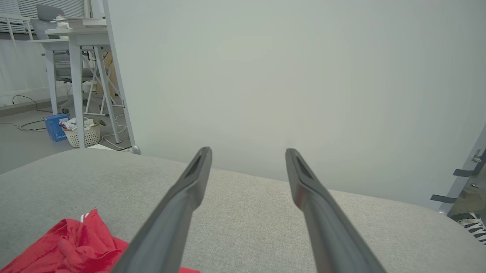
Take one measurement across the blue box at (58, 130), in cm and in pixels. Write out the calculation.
Real span: about 22.0 cm
Endpoints: (55, 115), (61, 140)
Span in the image = sqrt((61 - 55)^2 + (140 - 115)^2) = 26 px
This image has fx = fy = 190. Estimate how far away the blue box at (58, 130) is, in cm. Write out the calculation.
Distance from the camera = focal length * real span / span in the image = 190 * 22.0 / 26 = 160.8 cm
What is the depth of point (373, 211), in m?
0.37
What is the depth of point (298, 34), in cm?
50.0
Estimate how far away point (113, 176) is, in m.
0.44
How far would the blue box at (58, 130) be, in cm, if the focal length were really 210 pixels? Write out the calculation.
Distance from the camera = focal length * real span / span in the image = 210 * 22.0 / 26 = 177.7 cm
